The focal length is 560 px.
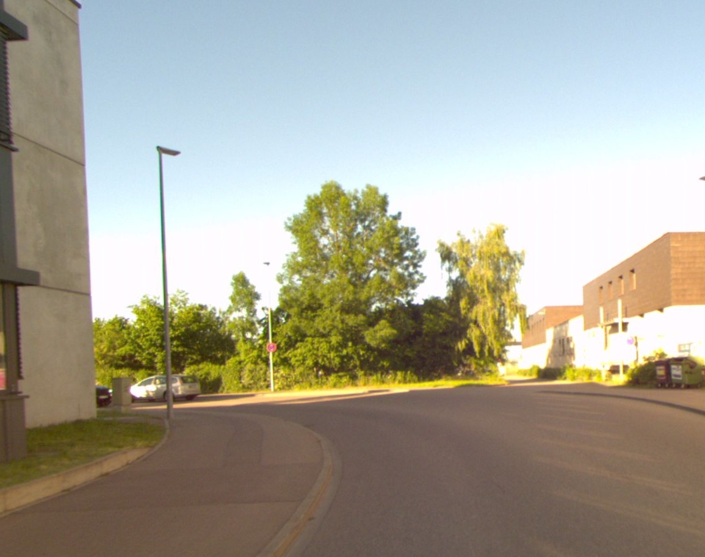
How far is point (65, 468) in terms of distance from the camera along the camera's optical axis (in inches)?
341

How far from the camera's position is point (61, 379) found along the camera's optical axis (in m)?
16.0

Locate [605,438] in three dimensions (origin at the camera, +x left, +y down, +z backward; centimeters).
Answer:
(-534, 331, -1060)

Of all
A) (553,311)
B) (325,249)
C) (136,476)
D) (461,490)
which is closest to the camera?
(461,490)

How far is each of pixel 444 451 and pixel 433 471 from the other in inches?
78.7

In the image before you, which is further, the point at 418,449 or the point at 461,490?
the point at 418,449

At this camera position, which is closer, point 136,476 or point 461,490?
point 461,490

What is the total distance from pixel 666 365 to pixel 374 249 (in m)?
20.3

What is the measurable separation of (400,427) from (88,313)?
8.94 m

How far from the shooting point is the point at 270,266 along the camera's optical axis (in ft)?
132

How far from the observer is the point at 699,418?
480 inches

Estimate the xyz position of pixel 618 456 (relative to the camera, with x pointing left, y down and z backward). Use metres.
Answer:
(-4.58, 3.01, -8.56)

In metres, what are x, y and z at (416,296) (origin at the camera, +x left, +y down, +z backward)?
(-4.98, 1.27, -41.31)

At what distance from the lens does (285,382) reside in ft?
131

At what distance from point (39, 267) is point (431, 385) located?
23719mm

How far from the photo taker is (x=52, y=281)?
16298 millimetres

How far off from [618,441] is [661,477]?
3.40 metres

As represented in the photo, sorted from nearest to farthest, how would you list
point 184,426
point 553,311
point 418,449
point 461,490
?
point 461,490 → point 418,449 → point 184,426 → point 553,311

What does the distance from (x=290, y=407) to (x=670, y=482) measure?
20321mm

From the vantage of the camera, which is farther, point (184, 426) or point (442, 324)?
point (442, 324)

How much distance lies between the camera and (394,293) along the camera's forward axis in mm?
37440

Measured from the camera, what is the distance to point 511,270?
4463 centimetres

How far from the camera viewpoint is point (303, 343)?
39764 mm
